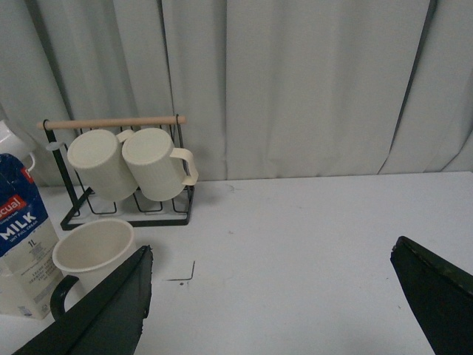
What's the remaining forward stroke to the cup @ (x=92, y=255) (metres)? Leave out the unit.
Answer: 0.220
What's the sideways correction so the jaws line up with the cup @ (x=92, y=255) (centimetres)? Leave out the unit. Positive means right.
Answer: -20.6
